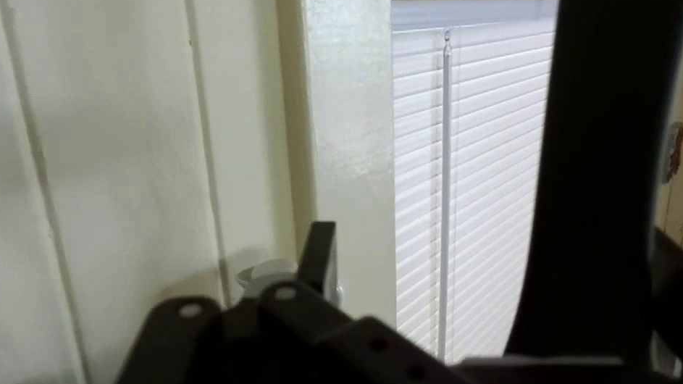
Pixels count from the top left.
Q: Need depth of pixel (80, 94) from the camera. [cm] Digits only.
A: 25.3
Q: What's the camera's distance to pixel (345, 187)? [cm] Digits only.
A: 36.6
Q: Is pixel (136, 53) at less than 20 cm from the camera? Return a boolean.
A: False
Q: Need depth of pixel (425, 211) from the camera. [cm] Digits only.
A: 63.1
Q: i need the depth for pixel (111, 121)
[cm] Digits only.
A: 26.5
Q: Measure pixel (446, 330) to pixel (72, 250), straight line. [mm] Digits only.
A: 561
